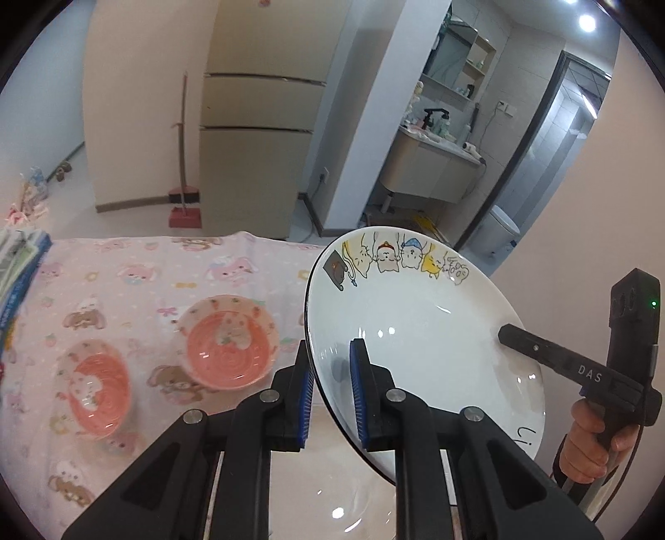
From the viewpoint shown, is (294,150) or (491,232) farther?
(491,232)

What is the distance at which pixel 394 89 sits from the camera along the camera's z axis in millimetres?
998

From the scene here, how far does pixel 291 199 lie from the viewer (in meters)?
1.31

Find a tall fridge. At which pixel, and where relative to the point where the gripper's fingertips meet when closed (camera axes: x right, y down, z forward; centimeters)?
(257, 153), offset (-34.0, -61.7, 90.6)

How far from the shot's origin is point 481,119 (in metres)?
1.54

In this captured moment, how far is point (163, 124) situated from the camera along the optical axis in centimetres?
102.7

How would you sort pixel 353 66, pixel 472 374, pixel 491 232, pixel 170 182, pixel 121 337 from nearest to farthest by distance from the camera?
pixel 472 374 < pixel 121 337 < pixel 353 66 < pixel 170 182 < pixel 491 232

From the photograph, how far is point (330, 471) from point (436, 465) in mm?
263

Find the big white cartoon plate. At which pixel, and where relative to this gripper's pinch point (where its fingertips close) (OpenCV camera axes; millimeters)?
(420,345), offset (61, 10, 34)

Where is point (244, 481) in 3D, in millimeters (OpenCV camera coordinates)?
(-21, 48, 44)

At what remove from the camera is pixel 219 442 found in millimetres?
61

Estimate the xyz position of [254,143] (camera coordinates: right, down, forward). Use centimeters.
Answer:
(-35.1, -61.4, 99.5)

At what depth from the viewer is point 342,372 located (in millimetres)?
119

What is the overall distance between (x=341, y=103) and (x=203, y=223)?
1.06m

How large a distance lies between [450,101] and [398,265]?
2.08m

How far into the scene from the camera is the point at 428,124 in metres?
1.57

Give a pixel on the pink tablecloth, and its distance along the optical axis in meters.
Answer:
(136, 266), 0.346 meters

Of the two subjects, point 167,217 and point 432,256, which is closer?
point 432,256

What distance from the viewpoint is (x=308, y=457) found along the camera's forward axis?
9.62 inches

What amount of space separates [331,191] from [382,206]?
79.0 cm
